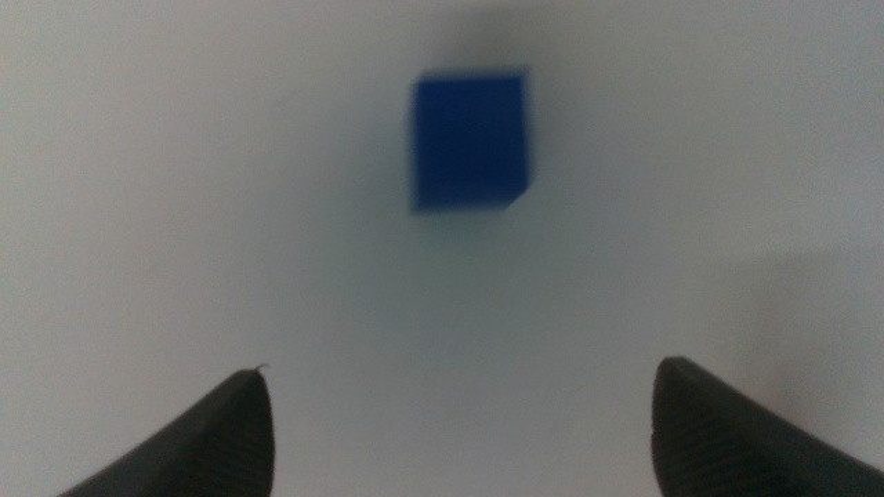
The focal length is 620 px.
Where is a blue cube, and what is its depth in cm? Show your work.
Position in the image: (471, 135)
Opposite edges: (413, 145), (525, 139)
Apparent size = sqrt((525 - 413)^2 + (145 - 139)^2) = 112 px
True size ≈ 4.8 cm
Depth = focal length * true size / apparent size = 620 * 4.8 / 112 = 26.6 cm
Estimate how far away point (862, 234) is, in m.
0.34
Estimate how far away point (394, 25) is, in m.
0.32
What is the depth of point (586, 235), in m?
0.32
